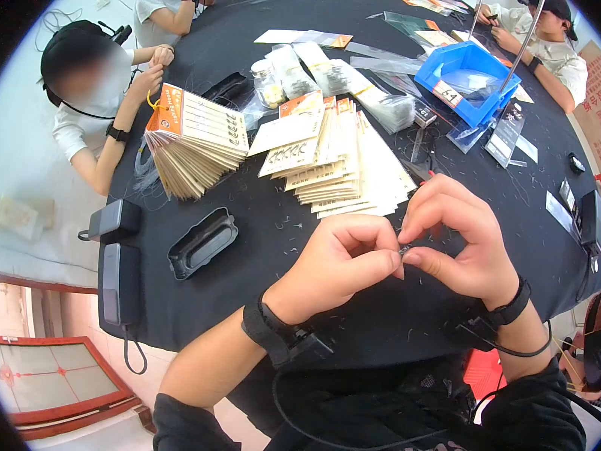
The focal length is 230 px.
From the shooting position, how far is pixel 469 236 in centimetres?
14.1

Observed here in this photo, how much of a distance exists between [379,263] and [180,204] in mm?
300

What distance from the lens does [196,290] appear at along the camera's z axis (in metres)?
0.284

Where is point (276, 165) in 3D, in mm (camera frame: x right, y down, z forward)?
(-28, -69, 262)

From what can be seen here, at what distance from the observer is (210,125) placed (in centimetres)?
25.6

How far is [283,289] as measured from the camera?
196 mm

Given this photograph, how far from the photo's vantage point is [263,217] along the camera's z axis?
0.956 ft

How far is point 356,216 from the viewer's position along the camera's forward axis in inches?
7.09

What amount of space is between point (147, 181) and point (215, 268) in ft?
0.730

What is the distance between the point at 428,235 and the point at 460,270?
0.354ft

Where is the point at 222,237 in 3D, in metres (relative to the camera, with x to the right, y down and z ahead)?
(-0.101, 0.015, 0.288)

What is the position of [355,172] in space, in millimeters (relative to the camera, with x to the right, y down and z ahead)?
(59, -58, 240)

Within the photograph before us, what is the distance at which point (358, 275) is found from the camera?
6.11 inches

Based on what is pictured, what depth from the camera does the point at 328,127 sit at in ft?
0.882

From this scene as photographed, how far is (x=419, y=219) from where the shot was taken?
6.17 inches

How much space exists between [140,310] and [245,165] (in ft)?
0.933
